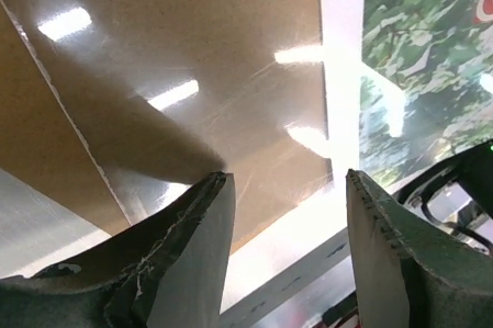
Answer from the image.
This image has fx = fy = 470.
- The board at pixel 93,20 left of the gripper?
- Yes
